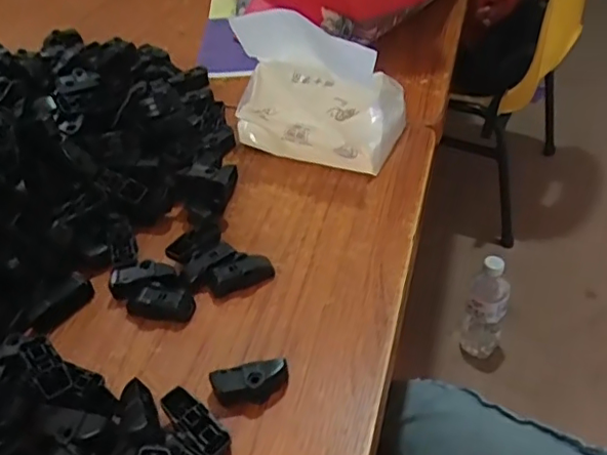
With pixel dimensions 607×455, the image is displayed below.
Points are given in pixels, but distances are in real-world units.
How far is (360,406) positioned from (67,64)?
0.462 meters

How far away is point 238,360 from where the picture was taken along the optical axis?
38.5 cm

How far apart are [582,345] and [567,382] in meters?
0.079

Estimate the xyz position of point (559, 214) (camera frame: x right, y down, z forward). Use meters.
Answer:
(0.576, -0.029, 1.344)

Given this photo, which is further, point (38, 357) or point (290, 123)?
point (290, 123)

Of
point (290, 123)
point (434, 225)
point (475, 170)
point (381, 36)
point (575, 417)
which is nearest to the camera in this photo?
point (290, 123)

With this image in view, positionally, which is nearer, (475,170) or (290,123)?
(290,123)

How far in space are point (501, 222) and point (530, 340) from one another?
0.298 m

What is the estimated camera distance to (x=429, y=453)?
0.488m

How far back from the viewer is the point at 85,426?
1.045 feet

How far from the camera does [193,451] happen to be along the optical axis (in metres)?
0.323

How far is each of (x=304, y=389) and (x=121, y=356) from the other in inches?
4.82

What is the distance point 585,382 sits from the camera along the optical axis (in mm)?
1090

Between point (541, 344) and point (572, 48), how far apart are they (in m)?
0.559

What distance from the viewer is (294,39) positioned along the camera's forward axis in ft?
1.564

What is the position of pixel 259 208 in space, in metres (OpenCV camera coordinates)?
(-0.036, -0.016, 0.495)

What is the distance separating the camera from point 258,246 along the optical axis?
459 mm

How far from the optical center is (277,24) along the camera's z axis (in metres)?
0.467

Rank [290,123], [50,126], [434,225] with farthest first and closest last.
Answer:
1. [434,225]
2. [290,123]
3. [50,126]

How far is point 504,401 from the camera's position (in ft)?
3.431

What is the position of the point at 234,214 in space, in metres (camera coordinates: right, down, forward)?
(-0.057, -0.010, 0.492)

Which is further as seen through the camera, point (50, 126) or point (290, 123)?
point (290, 123)

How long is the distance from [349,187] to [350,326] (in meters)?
0.151
